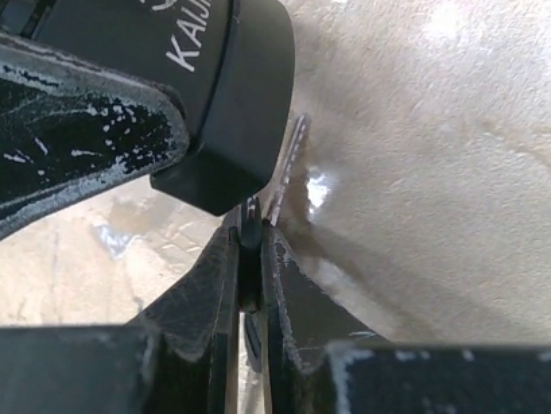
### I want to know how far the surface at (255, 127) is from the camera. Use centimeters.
10.5

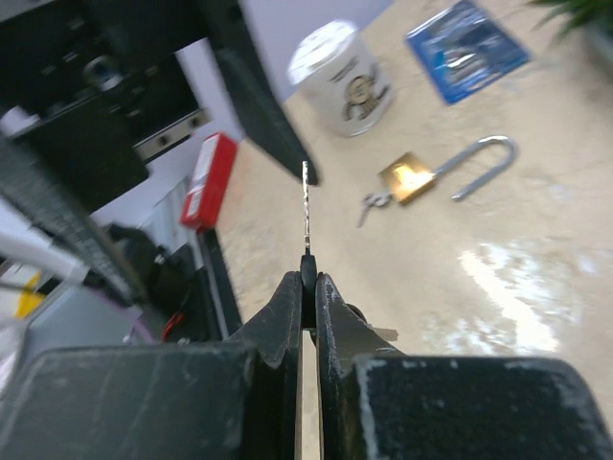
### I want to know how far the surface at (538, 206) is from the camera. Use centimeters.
33.4

